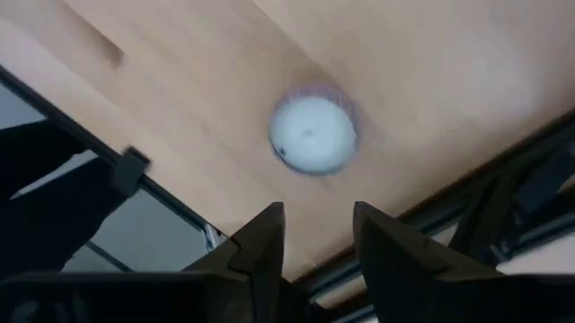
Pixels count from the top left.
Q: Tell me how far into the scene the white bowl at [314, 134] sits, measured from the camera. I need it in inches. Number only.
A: 7.5
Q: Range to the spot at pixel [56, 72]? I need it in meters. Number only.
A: 0.241
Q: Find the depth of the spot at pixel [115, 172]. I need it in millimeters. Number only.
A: 279
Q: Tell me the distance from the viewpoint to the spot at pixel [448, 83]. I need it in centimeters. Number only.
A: 18.9
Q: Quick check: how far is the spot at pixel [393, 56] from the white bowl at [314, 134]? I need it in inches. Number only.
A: 2.8
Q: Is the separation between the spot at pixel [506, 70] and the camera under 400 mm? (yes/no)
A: Yes
